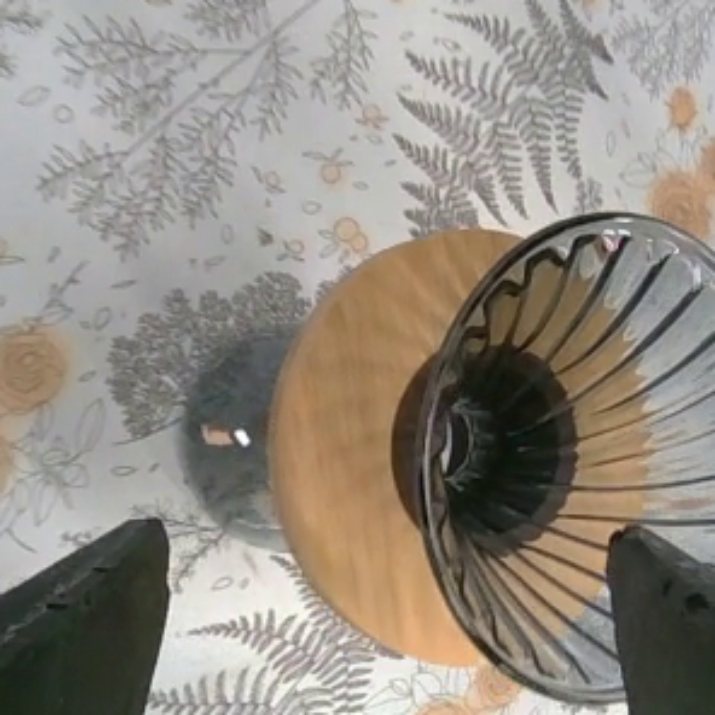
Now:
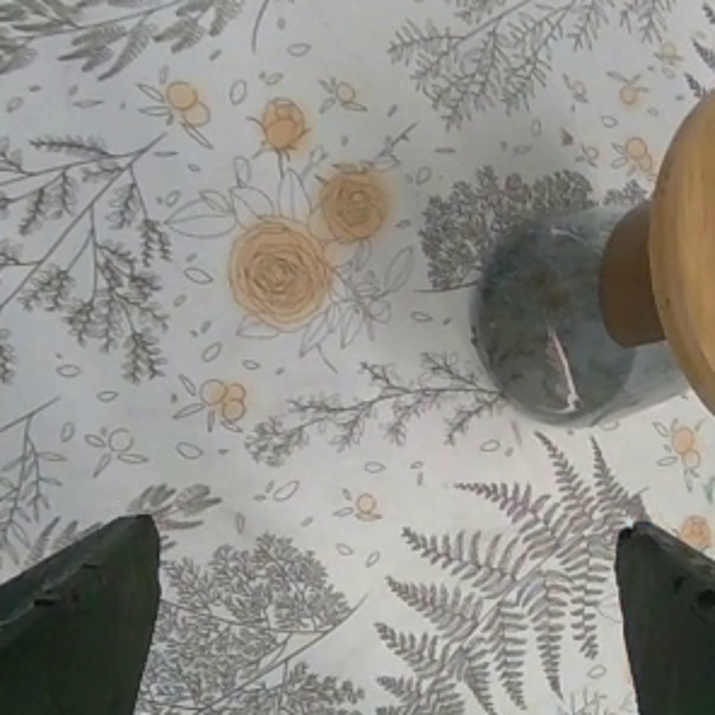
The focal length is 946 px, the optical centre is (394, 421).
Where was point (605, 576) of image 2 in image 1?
[367, 675]
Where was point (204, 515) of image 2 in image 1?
out of view
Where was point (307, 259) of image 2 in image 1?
out of view
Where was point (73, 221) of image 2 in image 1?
out of view
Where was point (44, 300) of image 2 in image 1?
out of view
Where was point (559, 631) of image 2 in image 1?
out of view
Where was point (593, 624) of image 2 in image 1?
out of view
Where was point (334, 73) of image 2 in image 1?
out of view
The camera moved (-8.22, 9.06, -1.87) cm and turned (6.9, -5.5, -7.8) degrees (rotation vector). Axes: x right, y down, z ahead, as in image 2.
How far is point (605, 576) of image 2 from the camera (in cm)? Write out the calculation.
Match in image 1: (367, 675)
Lens distortion: small
With the camera's turn undone = (367, 675) rotated by (-6.9, 5.5, 7.8) degrees = (415, 802)
Disparity in y = 802 - 576 = 226 px
Pixels from centre = 802 - 421 = 381 px
Depth = (focal length * move down - pixels from centre * move ahead) / disparity = (946 * 9.06 - 381 * (-1.87)) / 226 = (8570.76 - (-712.47)) / 226 = 9283.23 / 226 = 41.1 cm
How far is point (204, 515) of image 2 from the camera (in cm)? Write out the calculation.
Match in image 1: out of view, so can't triangulate
Depth by eye: about 33.7 cm
